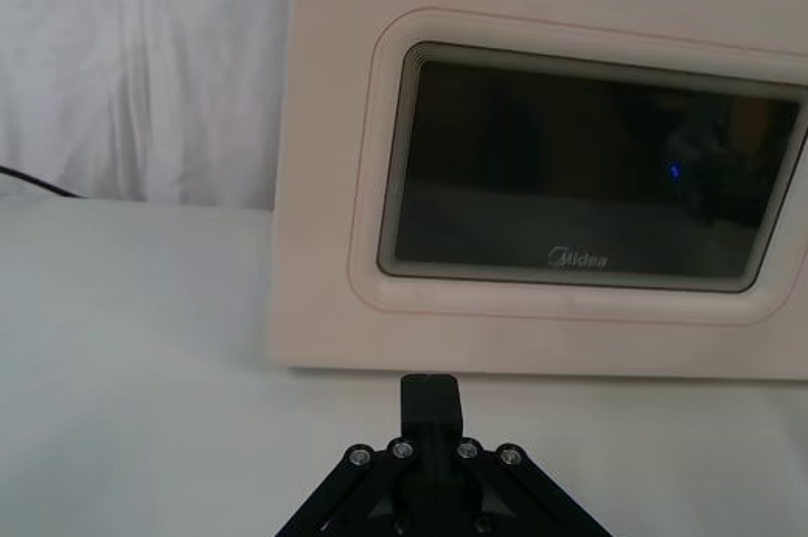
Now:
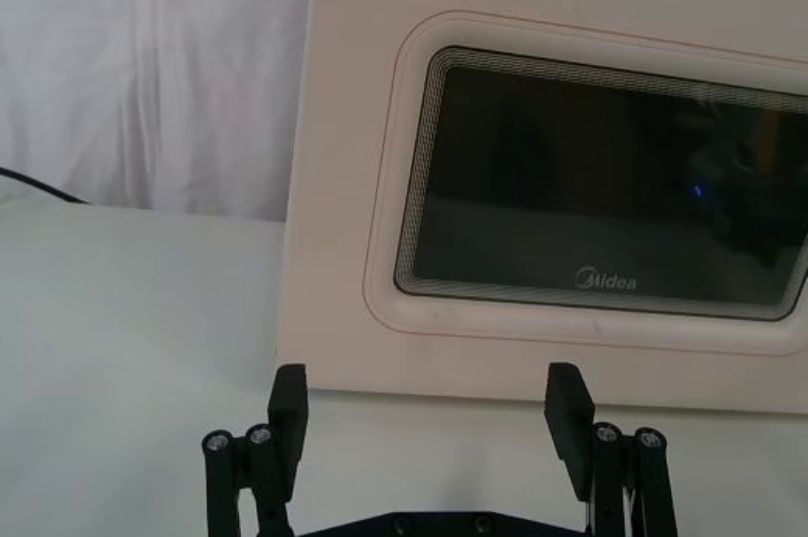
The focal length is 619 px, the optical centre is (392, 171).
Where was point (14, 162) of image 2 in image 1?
[8, 159]
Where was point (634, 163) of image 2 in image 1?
[601, 148]
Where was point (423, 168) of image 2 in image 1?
[402, 157]
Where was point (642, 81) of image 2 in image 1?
[606, 70]
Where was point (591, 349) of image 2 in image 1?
[564, 324]
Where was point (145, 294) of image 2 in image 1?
[141, 283]
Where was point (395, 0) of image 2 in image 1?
[370, 0]
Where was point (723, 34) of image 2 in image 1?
[681, 25]
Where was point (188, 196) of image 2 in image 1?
[180, 188]
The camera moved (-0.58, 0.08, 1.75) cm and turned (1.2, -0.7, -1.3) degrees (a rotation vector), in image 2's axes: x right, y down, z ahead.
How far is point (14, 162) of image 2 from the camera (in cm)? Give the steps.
Match in image 1: (8, 159)
Lens distortion: small
Corrected for the turn = (8, 159) rotated by (-1.2, 0.7, 1.3) degrees = (19, 163)
Disparity in x = 19 - 14 = 5 px, too small to triangulate
Depth ≈ 57.8 cm
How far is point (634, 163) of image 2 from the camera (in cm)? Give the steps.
Match in image 1: (601, 148)
Lens distortion: small
Corrected for the turn = (601, 148) rotated by (-1.2, 0.7, 1.3) degrees = (610, 166)
Disparity in x = 610 - 634 = -24 px
Pixels from centre = 610 - 392 = 218 px
Depth = (focal length * move right - pixels from centre * move ahead) / disparity = (619 * (-0.58) - 218 * 1.75) / (-24) = (-359.02 - 381.5) / (-24) = -740.52 / (-24) = 30.9 cm
